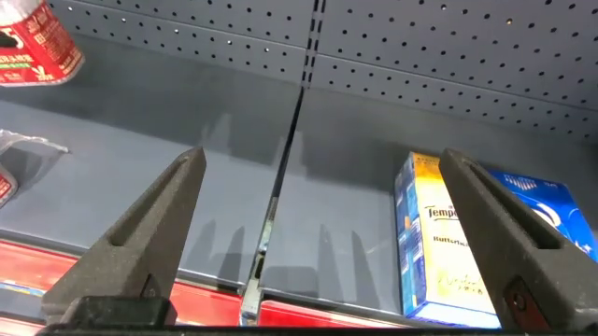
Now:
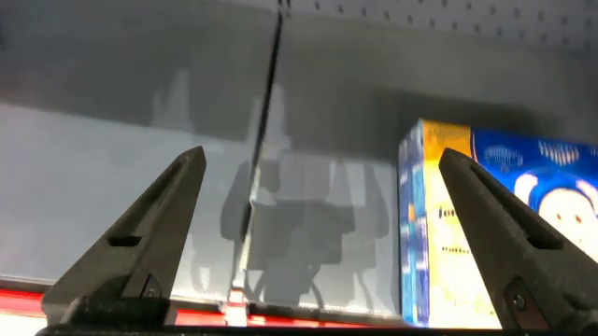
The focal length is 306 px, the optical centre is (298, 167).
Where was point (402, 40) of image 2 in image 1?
[394, 111]
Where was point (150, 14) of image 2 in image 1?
[207, 77]
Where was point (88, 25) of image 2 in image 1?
[160, 79]
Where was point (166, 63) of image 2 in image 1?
[215, 108]
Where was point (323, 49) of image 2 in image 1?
[335, 111]
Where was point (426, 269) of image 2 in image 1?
[421, 256]
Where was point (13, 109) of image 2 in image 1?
[93, 125]
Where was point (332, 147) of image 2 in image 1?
[341, 176]
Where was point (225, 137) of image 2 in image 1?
[256, 161]
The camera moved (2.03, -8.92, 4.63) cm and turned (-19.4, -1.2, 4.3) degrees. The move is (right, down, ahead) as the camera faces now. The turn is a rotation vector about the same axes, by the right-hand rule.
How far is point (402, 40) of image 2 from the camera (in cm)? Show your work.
In image 1: (394, 111)
Lens distortion: small
Without the rotation = (394, 111) rotated by (19.4, 1.2, -4.3) degrees = (406, -18)
Disparity in y = -18 - 40 = -58 px
Pixels from centre = -18 - 167 = -185 px
Depth = (focal length * move down - pixels from centre * move ahead) / disparity = (306 * (-8.92) - (-185) * 4.63) / (-58) = (-2729.52 - (-856.55)) / (-58) = -1872.97 / (-58) = 32.3 cm
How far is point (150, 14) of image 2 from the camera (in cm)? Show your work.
In image 1: (207, 77)
Lens distortion: small
Without the rotation = (207, 77) rotated by (19.4, 1.2, -4.3) degrees = (187, -43)
Disparity in y = -43 - 14 = -57 px
Pixels from centre = -43 - 167 = -210 px
Depth = (focal length * move down - pixels from centre * move ahead) / disparity = (306 * (-8.92) - (-210) * 4.63) / (-57) = (-2729.52 - (-972.3)) / (-57) = -1757.22 / (-57) = 30.8 cm
